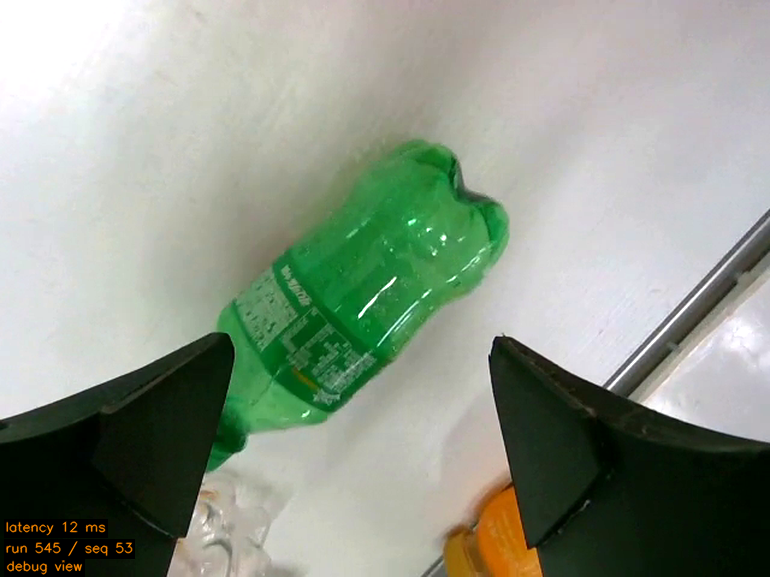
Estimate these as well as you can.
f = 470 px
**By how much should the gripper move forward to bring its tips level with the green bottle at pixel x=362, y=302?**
2.0 cm

